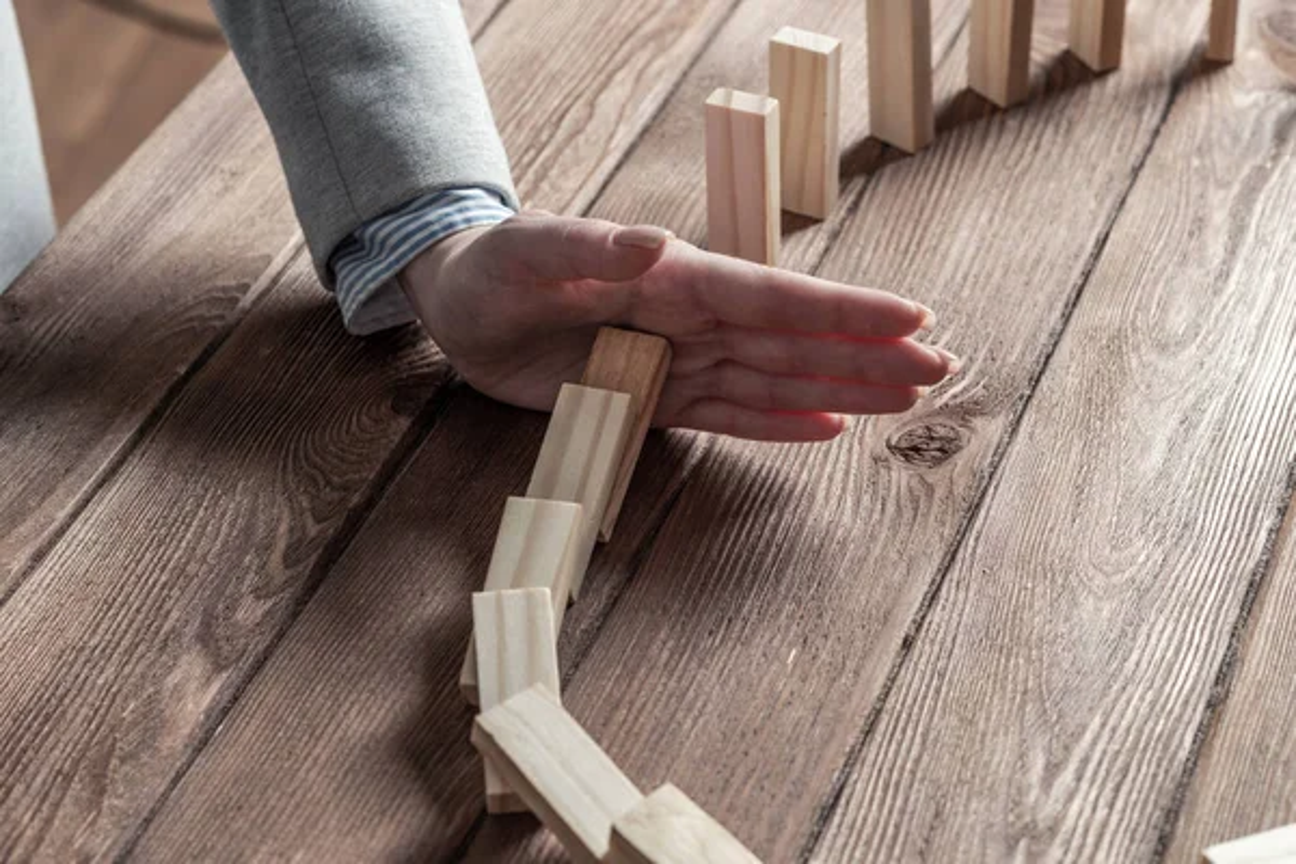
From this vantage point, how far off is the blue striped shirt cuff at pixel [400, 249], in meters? Maybe 0.823m.
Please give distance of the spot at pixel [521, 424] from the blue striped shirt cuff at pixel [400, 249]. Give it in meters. They're about 0.072m apart.
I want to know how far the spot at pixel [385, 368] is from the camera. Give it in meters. Roughly 0.840m from the viewpoint.
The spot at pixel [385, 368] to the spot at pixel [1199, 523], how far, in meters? 0.278m
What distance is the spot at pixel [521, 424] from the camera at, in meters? I'd say 0.814m.
